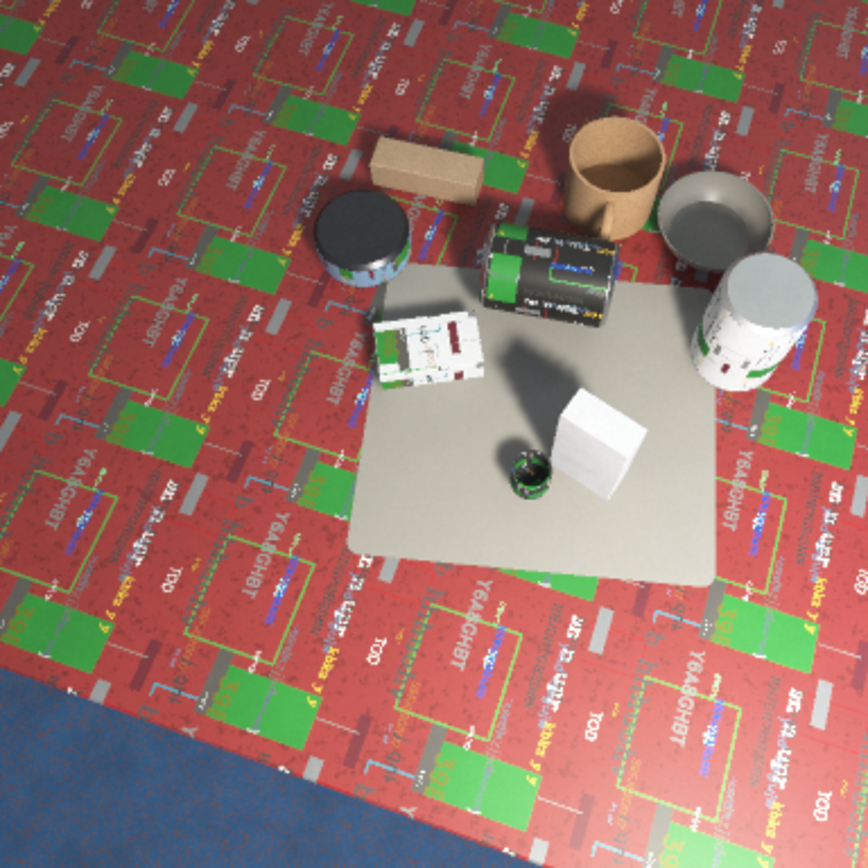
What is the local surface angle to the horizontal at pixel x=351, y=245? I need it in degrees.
0
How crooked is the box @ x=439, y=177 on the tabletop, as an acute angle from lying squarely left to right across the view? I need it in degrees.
15
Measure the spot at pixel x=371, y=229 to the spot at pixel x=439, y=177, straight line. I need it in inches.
3.3
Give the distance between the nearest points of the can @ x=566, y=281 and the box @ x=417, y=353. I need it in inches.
0.3
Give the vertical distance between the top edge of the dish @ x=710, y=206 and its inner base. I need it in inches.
1.0
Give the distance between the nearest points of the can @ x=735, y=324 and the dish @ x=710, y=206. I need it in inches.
1.3
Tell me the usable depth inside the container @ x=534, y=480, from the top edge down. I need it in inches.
1.0
